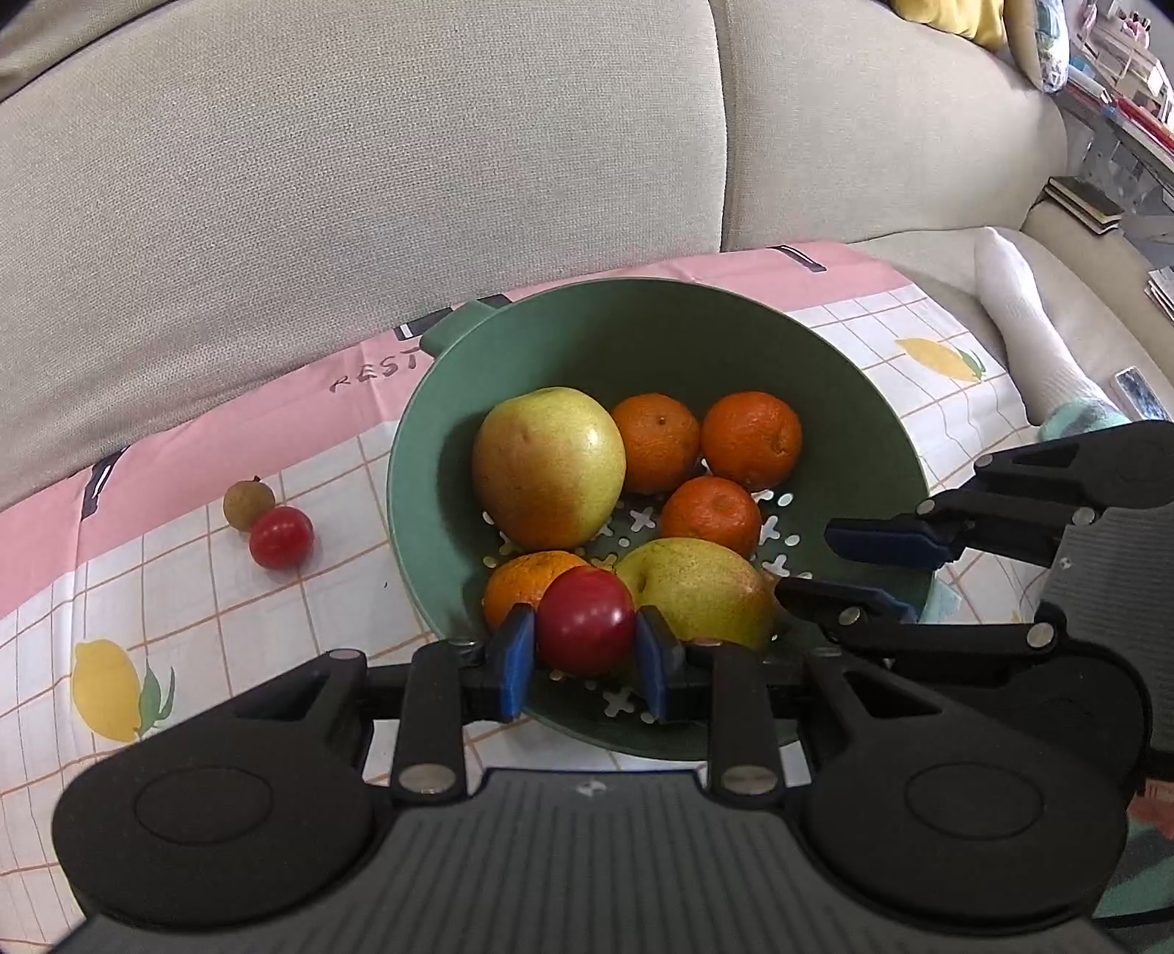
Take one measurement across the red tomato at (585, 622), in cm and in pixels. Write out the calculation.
Physical span: about 3.1 cm
Edge pixels: (585, 566), (585, 676)
Apparent span = 676 - 566 = 110 px
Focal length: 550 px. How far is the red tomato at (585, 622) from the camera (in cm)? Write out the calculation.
Distance = focal length * physical span / apparent span = 550 * 3.1 / 110 = 15.5 cm
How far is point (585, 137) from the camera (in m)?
0.332
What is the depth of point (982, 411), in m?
0.320
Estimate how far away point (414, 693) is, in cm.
8.3
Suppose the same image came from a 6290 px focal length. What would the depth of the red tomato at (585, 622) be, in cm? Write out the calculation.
Distance = focal length * physical span / apparent span = 6290 * 3.1 / 110 = 177.3 cm
